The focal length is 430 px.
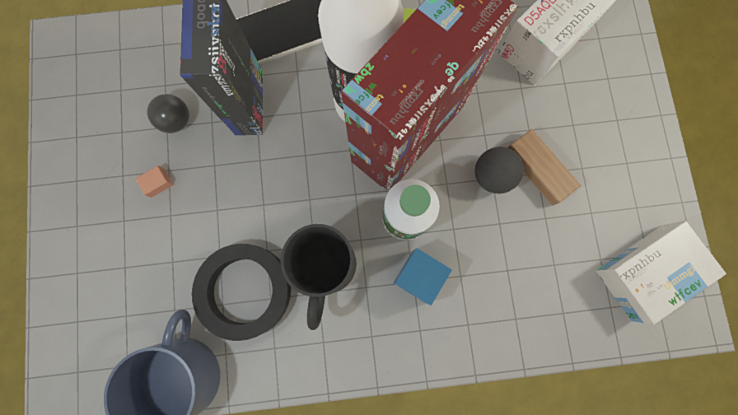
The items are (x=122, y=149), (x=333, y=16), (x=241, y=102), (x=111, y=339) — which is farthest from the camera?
(x=122, y=149)

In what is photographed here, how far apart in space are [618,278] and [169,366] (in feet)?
1.74

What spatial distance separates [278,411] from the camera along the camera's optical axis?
1.29 metres

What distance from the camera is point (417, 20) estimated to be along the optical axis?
1.170 feet

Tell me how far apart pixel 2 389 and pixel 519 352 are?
1.54m

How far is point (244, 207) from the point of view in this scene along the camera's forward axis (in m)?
0.55

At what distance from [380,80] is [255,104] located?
235 mm

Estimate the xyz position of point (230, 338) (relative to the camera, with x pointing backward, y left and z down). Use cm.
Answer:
(-49.5, 15.9, 14.9)

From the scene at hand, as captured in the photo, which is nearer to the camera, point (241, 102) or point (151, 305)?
point (241, 102)

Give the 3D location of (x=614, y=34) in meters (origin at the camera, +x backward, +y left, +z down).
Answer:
(-0.585, -0.331, -0.234)

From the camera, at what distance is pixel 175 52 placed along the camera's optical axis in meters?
0.58

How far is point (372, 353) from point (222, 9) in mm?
404

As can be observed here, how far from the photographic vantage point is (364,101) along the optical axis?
345 mm

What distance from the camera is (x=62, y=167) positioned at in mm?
553

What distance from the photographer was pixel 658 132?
1.844 ft

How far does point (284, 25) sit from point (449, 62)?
12.36 inches

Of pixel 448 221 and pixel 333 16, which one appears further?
pixel 448 221

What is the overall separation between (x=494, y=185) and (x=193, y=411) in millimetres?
405

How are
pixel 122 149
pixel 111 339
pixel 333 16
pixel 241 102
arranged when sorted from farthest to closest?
pixel 122 149 > pixel 111 339 > pixel 241 102 > pixel 333 16

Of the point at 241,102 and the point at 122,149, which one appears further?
the point at 122,149

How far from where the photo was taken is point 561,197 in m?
0.52

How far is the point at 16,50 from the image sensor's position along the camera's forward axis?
4.849ft

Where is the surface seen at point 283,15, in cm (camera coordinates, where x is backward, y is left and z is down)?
(-58.0, 11.4, -25.7)
